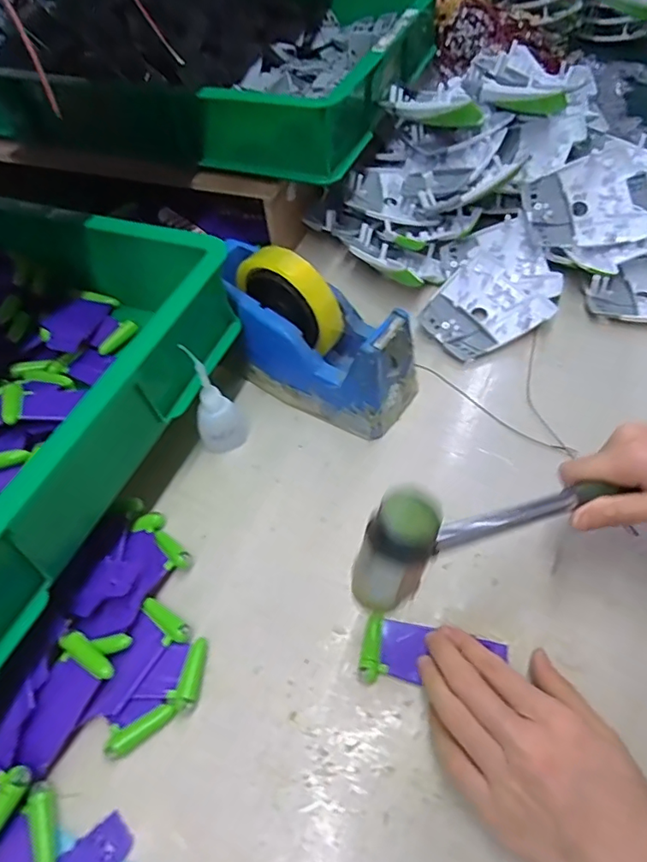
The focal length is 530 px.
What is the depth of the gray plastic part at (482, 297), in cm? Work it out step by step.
Edges: (424, 331), (544, 255)
True size ~ 14.0 cm
Size in pixels = sqrt((544 - 424)**2 + (331 - 255)**2) = 142 px
Distance = focal length * true size / size in pixels = 530 * 14.0 / 142 = 52.3 cm
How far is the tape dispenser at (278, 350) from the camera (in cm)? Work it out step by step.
Edges: (229, 301), (417, 383)
True size ~ 17.4 cm
Size in pixels = sqrt((417 - 229)**2 + (383 - 301)**2) = 205 px
Distance = focal length * true size / size in pixels = 530 * 17.4 / 205 = 45.0 cm
